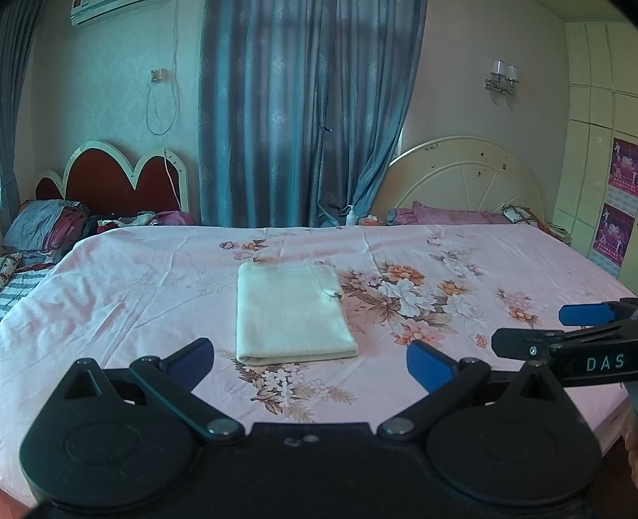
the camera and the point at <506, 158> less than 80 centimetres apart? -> no
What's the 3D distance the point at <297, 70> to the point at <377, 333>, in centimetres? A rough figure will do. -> About 172 centimetres.
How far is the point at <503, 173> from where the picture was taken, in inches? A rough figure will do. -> It's roughly 80 inches from the lens.
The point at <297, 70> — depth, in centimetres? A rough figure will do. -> Roughly 155 centimetres from the viewpoint.
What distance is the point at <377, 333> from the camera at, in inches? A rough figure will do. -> Estimated at 20 inches.
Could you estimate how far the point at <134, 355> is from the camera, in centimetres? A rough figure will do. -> Estimated at 41 centimetres.
